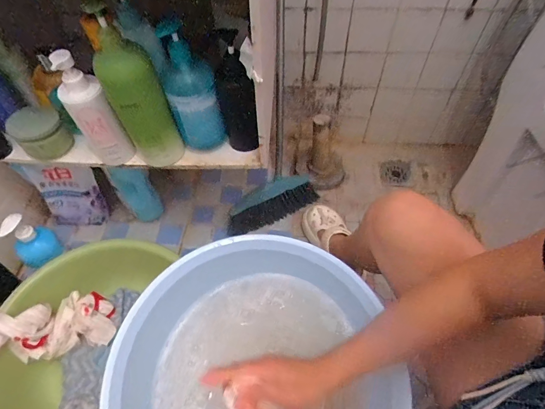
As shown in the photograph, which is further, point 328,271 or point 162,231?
point 162,231

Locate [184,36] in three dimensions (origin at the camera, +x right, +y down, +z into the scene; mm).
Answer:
(-125, -239, 465)

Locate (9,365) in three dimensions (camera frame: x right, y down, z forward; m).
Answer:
(-0.525, 0.320, 0.654)

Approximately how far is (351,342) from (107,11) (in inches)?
20.59

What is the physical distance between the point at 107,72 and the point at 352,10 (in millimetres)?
625

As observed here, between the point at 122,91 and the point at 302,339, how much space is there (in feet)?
1.576

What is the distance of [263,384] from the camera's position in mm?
369

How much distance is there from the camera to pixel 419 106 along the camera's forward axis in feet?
3.559

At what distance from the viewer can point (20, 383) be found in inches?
25.42

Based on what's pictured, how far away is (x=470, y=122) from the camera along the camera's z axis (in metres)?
1.125

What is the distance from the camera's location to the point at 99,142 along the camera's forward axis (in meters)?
0.569

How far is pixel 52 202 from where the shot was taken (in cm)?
86.0

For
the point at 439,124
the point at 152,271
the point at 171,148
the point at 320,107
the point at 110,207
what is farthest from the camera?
the point at 439,124

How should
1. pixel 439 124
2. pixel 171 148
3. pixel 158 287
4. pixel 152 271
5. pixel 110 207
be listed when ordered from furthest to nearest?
1. pixel 439 124
2. pixel 110 207
3. pixel 152 271
4. pixel 171 148
5. pixel 158 287

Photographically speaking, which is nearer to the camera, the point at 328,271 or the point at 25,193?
the point at 328,271

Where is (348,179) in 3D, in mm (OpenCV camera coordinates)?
(246, -79, 1056)

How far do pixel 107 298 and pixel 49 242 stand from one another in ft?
0.679

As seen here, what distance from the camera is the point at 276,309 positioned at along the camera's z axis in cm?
56.4

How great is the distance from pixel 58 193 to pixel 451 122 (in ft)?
4.042

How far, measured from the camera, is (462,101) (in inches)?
42.44

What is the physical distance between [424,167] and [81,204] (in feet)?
3.405

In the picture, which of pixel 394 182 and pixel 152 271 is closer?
pixel 152 271

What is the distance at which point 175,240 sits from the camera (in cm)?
92.6
